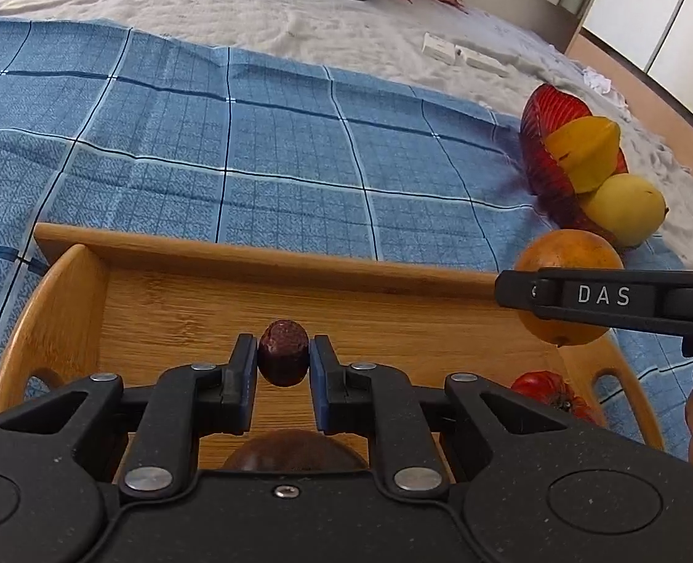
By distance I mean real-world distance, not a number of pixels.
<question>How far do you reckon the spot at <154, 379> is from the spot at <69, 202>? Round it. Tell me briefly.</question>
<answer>The distance is about 0.13m.</answer>
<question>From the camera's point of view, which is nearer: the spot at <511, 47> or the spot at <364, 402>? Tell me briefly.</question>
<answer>Pretty sure it's the spot at <364, 402>.</answer>
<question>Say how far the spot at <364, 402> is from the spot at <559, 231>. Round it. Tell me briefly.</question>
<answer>Close to 0.17m.</answer>
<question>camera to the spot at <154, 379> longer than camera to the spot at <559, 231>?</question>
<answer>No</answer>
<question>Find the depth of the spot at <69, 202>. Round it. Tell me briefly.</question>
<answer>Estimated at 0.24m.</answer>
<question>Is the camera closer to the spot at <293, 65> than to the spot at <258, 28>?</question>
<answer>Yes</answer>
